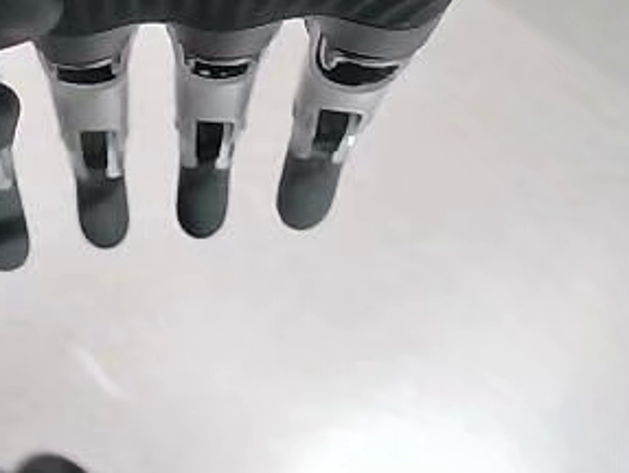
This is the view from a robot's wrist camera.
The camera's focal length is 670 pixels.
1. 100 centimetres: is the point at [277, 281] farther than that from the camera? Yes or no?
no
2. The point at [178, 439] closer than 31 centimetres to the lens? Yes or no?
no
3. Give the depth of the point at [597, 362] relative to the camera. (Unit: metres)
0.592 metres
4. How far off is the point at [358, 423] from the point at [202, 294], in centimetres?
15.8 centimetres
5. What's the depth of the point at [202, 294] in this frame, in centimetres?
52.7 centimetres
